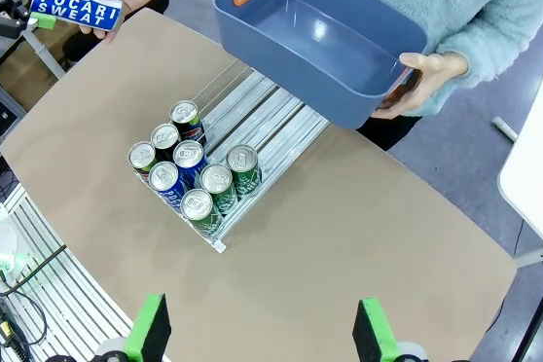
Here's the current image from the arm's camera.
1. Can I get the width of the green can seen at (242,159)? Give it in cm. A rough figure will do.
~4 centimetres
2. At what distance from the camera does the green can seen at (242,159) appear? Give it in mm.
~559 millimetres
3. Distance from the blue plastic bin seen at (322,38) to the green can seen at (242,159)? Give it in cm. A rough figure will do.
~24 centimetres
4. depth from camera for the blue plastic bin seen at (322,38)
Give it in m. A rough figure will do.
~0.53 metres
